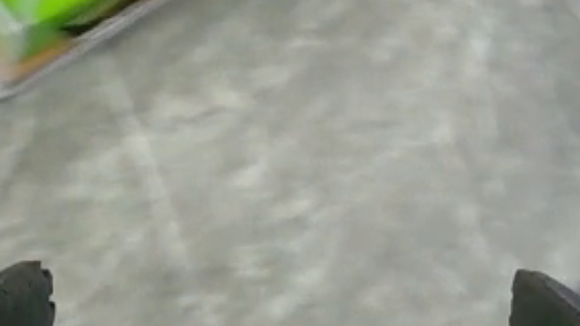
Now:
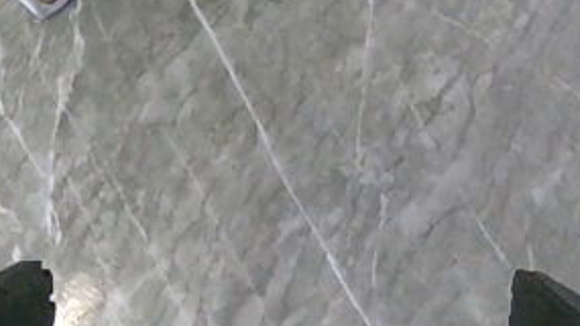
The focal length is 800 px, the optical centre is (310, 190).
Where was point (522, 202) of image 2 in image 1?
[359, 306]
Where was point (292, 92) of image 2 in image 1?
[197, 194]
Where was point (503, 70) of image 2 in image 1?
[352, 204]
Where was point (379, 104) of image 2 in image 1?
[262, 215]
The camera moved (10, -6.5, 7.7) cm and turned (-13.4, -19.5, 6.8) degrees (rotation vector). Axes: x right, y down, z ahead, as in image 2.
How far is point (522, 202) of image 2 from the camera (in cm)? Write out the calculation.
In image 1: (359, 306)
Lens distortion: small
Corrected for the turn = (359, 306) rotated by (13.4, 19.5, -6.8) degrees = (652, 94)
Disparity in x = 652 - 522 = 130 px
Pixels from centre = 652 - 310 = 342 px
Depth = (focal length × move right - pixels from centre × move ahead) / disparity = (800 × 10 - 342 × 7.7) / 130 = (8000 - 2633.4) / 130 = 5366.6 / 130 = 41.3 cm
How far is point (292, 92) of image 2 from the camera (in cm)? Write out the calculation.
In image 1: (197, 194)
Lens distortion: small
Corrected for the turn = (197, 194) rotated by (13.4, 19.5, -6.8) degrees = (463, -1)
Disparity in x = 463 - 292 = 171 px
Pixels from centre = 463 - 310 = 153 px
Depth = (focal length × move right - pixels from centre × move ahead) / disparity = (800 × 10 - 153 × 7.7) / 171 = (8000 - 1178.1) / 171 = 6821.9 / 171 = 39.9 cm
